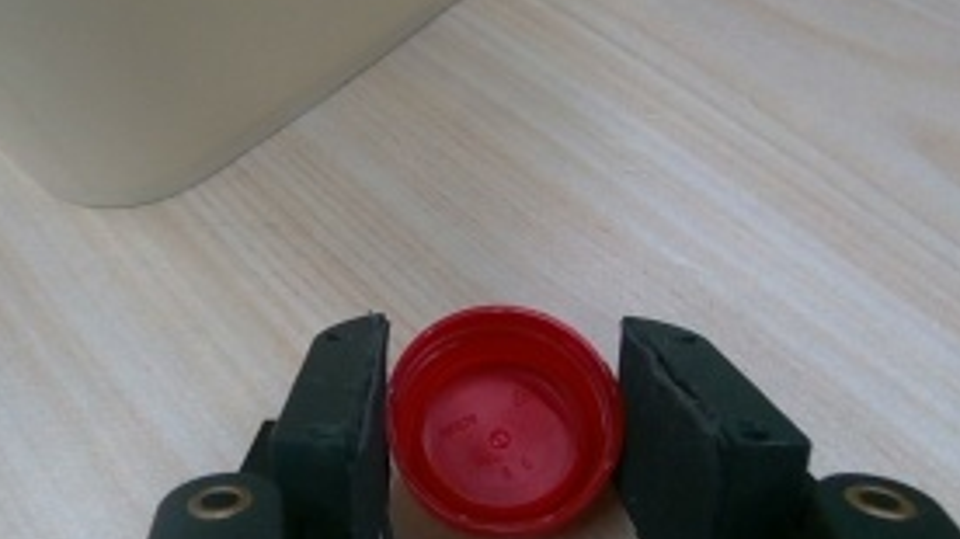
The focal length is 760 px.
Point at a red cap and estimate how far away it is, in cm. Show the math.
Location: (506, 419)
Endpoints: (506, 307), (506, 537)
Apparent size = 537 - 307 = 230 px
Real size ≈ 2.9 cm
Distance = focal length · real size / apparent size = 760 · 2.9 / 230 = 9.6 cm
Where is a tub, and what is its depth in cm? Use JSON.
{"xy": [172, 33], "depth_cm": 11.8}
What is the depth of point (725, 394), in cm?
7.5
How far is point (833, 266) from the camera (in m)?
0.126
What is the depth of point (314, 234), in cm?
13.7
